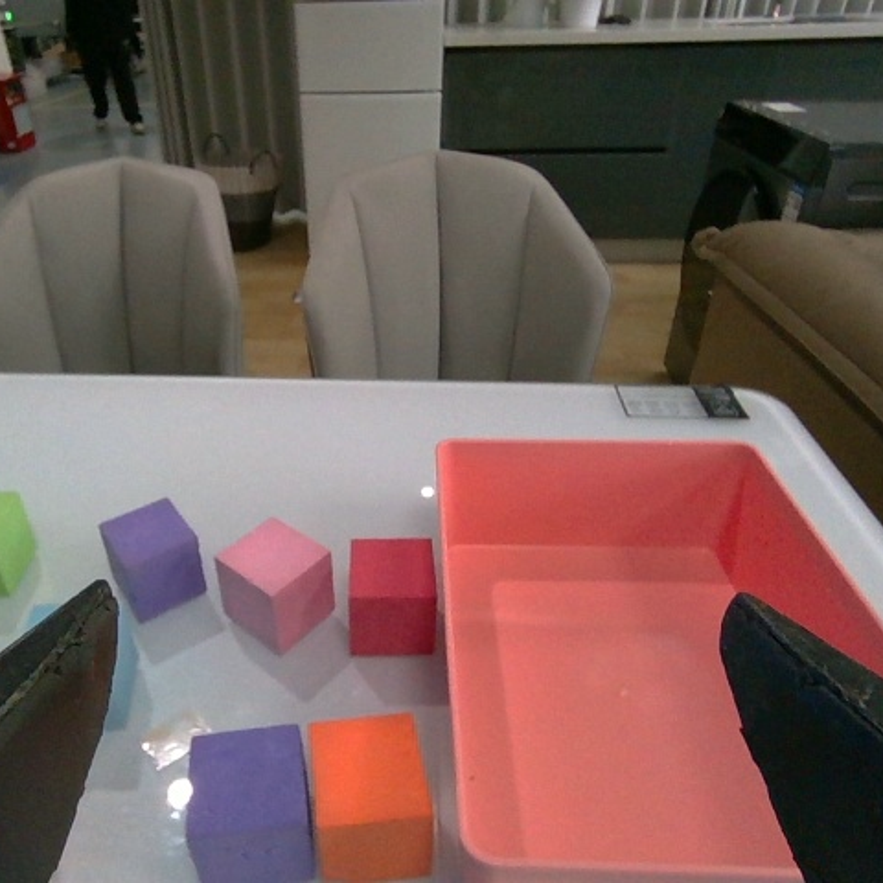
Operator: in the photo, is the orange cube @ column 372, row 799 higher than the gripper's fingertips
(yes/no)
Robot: No.
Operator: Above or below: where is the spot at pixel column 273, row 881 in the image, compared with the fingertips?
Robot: Below.
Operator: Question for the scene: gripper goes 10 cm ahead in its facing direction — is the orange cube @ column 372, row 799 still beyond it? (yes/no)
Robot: Yes.
